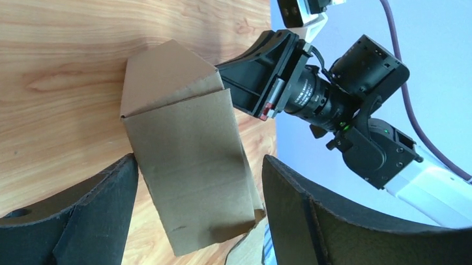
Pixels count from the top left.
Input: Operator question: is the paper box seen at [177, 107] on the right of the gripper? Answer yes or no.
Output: No
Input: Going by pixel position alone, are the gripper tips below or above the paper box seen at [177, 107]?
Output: Below
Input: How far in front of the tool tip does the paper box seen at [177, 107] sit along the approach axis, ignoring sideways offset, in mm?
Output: 14
